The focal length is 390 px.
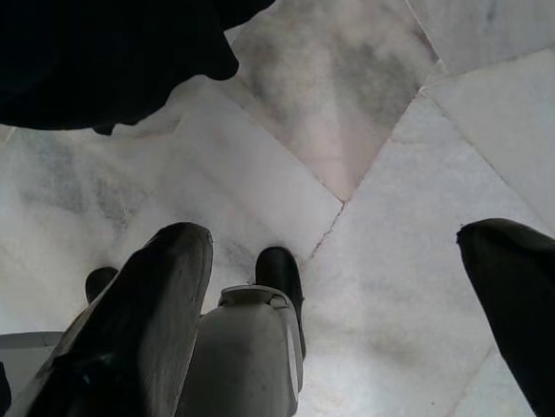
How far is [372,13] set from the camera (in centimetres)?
64.8

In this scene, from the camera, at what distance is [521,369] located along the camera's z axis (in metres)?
0.08

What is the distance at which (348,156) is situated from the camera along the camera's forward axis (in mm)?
640

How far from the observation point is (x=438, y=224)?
2.065ft

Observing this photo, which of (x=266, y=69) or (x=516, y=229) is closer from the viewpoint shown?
(x=516, y=229)

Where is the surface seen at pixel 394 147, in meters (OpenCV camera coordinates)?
(0.193, -0.101, 0.638)

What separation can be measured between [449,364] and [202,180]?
1.632ft

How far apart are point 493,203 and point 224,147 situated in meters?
0.45

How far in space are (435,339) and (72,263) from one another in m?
0.61

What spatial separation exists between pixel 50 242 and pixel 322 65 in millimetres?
551

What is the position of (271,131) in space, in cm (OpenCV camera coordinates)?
(-1.0, -12.9, 64.6)

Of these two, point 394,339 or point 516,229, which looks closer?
point 516,229

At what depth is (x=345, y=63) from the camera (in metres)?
0.65

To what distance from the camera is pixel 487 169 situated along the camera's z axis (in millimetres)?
632

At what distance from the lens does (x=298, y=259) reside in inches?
25.10

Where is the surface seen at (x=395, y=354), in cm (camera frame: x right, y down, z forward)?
(18.9, 23.3, 62.2)

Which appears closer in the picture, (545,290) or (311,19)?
(545,290)

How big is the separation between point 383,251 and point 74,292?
51.9 centimetres

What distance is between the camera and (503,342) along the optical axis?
0.09 meters

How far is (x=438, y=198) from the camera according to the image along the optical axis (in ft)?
2.07

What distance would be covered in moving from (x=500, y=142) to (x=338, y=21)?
33.8cm
